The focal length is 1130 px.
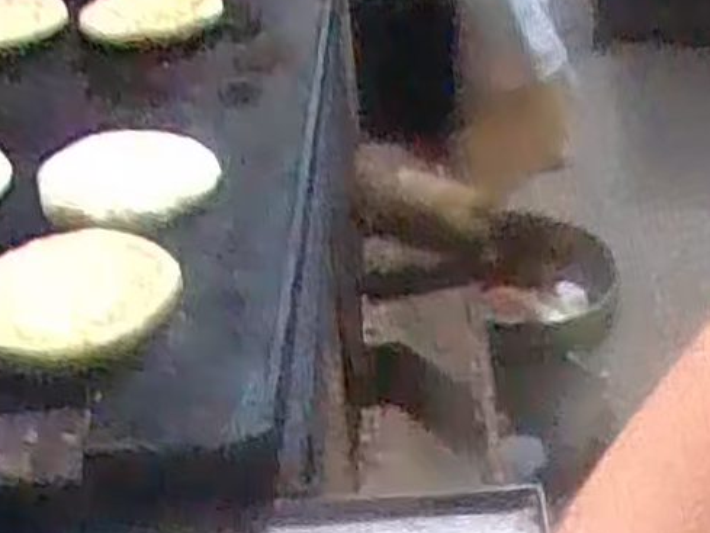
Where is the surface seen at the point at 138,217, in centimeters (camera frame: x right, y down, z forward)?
(-13.1, -3.1, 71.8)

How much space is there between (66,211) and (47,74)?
0.266 metres

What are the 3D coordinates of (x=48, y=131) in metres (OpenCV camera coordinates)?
(-0.253, -0.113, 0.985)

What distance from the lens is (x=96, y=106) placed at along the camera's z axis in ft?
3.141

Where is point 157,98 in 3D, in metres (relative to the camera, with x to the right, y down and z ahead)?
(-0.158, -0.137, 0.946)

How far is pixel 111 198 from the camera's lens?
0.712 m

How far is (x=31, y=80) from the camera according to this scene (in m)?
0.947

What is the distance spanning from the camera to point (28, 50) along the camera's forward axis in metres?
0.922

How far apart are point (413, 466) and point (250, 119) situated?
326 mm

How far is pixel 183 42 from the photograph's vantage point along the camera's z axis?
88.2 cm

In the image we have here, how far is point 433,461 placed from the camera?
78.7 cm

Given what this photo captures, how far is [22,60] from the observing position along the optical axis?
3.055ft

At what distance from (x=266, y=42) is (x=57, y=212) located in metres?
0.238

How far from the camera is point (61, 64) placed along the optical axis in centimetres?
92.9

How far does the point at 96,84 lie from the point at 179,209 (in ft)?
0.908

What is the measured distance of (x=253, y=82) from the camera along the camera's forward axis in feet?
2.960
